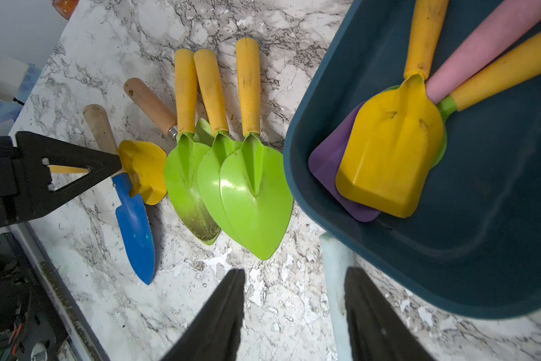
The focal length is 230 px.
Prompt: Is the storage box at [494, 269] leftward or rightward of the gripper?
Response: Hmm, right.

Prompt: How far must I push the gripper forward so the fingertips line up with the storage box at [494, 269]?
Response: 0.037 m forward.

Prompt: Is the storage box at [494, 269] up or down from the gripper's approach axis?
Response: You'd move down.

